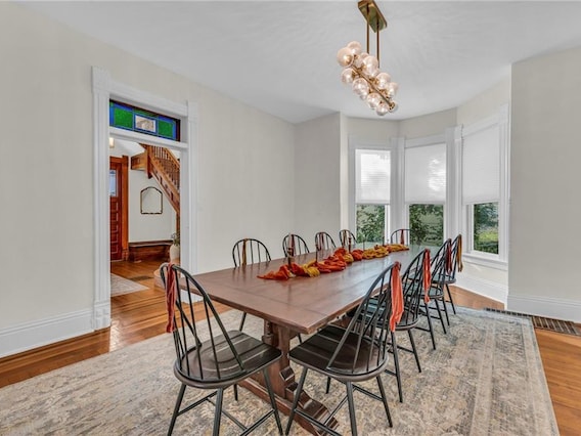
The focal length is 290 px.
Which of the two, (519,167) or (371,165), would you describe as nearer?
(519,167)

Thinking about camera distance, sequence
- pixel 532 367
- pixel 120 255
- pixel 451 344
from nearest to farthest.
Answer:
pixel 532 367, pixel 451 344, pixel 120 255

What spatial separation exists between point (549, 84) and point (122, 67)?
4.57 metres

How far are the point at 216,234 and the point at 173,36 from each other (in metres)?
2.31

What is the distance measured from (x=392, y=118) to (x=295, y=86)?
2.04 metres

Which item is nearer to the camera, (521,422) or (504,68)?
(521,422)

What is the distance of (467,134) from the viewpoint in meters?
4.22

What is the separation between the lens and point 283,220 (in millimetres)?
5113

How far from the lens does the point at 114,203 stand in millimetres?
7432

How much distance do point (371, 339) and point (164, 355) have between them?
1.83 m

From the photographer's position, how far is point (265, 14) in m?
2.43

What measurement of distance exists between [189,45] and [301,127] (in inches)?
102

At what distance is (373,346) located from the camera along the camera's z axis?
147cm

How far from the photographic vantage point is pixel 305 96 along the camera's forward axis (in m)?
4.10

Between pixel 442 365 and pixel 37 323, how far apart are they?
11.0 feet

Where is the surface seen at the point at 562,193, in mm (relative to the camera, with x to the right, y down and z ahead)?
(2906, -257, 2945)

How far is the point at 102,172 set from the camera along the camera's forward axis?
296cm

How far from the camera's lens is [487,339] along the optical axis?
99.7 inches

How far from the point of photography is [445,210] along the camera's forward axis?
454 centimetres

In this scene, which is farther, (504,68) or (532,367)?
(504,68)

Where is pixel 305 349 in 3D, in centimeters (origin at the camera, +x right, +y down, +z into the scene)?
(8, 71, 155)

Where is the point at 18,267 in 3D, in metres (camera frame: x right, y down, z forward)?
(-2.25, 0.41, 2.51)

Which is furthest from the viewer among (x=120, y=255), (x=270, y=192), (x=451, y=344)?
(x=120, y=255)
